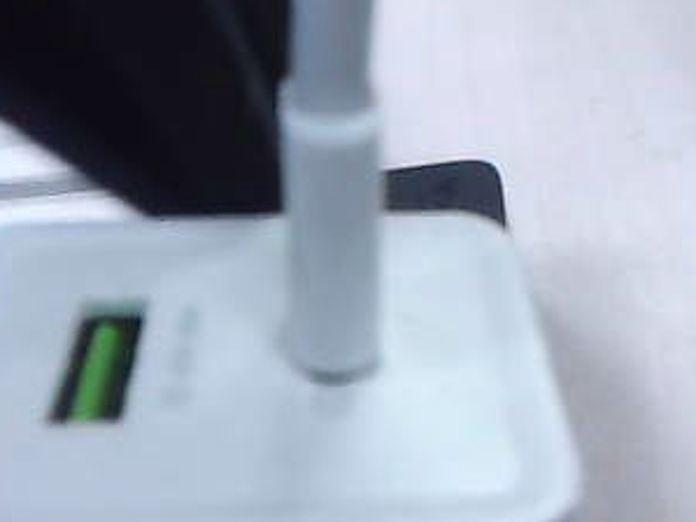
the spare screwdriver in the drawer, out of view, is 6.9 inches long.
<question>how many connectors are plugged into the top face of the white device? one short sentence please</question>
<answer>there's one connector plugged in.</answer>
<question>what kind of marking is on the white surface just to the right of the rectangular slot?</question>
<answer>faint, blurry grey print</answer>
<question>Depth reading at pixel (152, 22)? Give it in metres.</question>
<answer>Around 0.080 m.</answer>
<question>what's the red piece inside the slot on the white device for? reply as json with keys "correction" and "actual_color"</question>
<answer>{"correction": "the piece inside the slot isn't red", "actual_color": "green"}</answer>
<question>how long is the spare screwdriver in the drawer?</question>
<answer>6.9 inches</answer>
